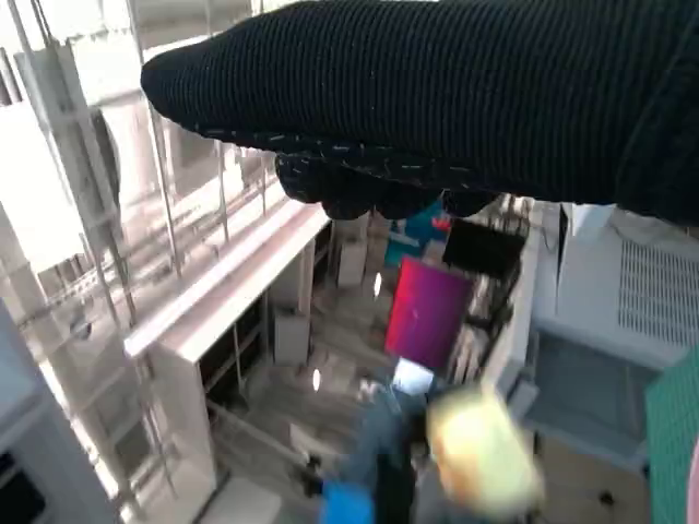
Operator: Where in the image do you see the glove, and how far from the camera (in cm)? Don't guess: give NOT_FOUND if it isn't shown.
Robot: 458,97, 6 centimetres
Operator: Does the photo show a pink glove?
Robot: no
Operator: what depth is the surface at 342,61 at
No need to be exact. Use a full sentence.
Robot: From where the picture was taken, the surface at 342,61 is about 6 centimetres away.
